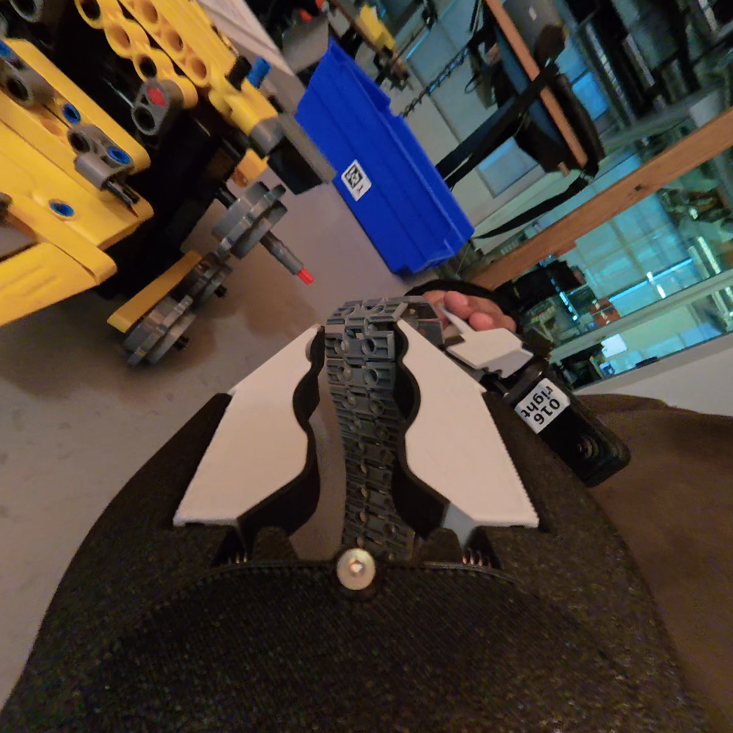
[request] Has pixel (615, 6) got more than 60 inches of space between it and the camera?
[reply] Yep
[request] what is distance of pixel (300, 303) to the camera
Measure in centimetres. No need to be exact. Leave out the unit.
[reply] 28
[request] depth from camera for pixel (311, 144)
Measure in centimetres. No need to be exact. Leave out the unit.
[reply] 12
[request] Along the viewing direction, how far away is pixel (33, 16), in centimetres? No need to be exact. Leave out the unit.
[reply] 8
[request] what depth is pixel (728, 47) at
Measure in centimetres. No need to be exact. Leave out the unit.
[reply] 271
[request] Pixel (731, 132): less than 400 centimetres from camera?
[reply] Yep
